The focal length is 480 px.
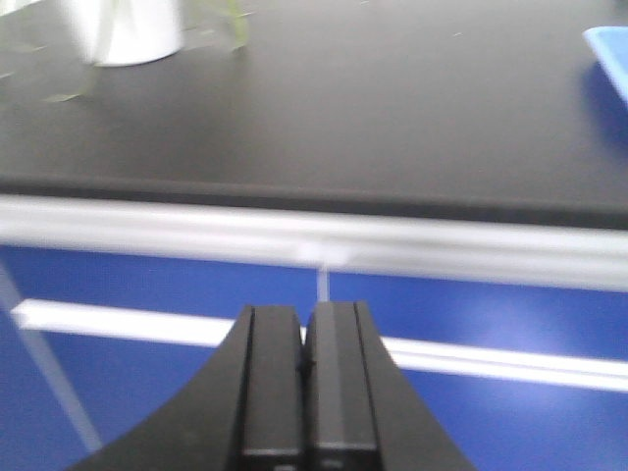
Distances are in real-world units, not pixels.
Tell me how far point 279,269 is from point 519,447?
34.2cm

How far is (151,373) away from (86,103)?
365 mm

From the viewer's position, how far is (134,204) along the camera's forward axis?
47.1 cm

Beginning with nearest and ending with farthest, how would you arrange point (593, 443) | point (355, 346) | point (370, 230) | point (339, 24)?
point (355, 346), point (370, 230), point (593, 443), point (339, 24)

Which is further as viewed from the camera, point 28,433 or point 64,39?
point 64,39

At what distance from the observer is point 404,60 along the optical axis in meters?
0.649

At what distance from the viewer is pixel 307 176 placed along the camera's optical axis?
435mm

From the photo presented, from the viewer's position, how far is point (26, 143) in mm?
519

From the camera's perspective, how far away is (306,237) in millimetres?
466

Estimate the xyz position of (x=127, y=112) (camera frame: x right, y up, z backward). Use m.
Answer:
(-0.203, 0.118, -0.565)

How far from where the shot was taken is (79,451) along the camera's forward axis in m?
0.804

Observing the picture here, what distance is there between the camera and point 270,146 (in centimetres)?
47.8

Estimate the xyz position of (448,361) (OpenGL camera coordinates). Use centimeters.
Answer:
(14.7, -14.8, -49.1)

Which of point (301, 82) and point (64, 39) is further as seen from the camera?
point (64, 39)

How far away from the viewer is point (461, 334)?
0.505 metres

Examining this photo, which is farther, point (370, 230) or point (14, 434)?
point (14, 434)

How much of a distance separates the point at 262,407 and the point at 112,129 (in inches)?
20.01

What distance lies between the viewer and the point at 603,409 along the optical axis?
0.481 meters

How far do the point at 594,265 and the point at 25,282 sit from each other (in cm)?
61.3

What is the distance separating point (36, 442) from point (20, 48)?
0.610 meters

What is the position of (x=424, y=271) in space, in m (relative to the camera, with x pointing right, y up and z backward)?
(0.116, -0.055, -0.464)

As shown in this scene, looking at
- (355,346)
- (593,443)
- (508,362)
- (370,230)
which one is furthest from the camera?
(593,443)

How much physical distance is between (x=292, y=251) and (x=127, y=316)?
10.03 inches
